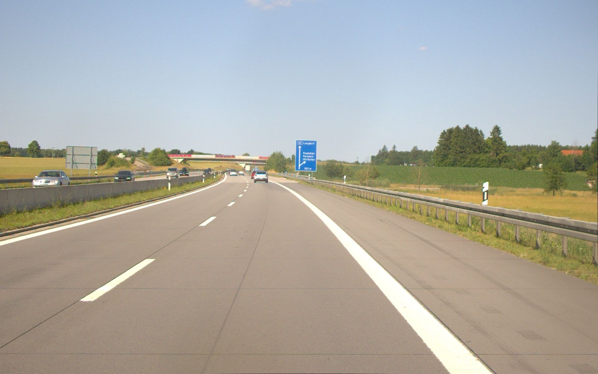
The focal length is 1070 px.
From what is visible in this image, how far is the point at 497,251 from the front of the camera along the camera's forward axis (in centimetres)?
2016

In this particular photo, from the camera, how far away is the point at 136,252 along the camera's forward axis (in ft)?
64.8

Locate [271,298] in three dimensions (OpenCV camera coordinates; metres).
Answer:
(-0.31, 1.37, 12.79)

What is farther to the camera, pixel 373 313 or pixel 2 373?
pixel 373 313

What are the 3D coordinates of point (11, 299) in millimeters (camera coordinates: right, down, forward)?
(-3425, 1380, 12804)

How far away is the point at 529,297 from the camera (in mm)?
13015

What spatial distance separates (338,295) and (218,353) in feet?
14.0

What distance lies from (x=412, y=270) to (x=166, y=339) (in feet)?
25.0

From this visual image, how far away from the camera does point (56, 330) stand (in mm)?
10096

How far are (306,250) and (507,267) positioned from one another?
454 centimetres

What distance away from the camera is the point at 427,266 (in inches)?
676

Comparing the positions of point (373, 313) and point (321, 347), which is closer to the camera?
point (321, 347)

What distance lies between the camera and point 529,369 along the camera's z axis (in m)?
8.35

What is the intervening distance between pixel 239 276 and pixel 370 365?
7.23 meters

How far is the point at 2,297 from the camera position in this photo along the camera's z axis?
1278 centimetres

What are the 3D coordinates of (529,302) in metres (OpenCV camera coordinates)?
(2.74, 1.40, 12.60)

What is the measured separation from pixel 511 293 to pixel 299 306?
10.1 feet

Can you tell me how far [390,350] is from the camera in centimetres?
908

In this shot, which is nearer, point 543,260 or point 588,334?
point 588,334

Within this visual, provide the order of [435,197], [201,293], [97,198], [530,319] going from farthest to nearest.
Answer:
[97,198]
[435,197]
[201,293]
[530,319]

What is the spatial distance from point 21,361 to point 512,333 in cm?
451

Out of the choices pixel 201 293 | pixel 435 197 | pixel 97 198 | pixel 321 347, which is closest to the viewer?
pixel 321 347

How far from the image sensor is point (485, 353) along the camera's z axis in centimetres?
891
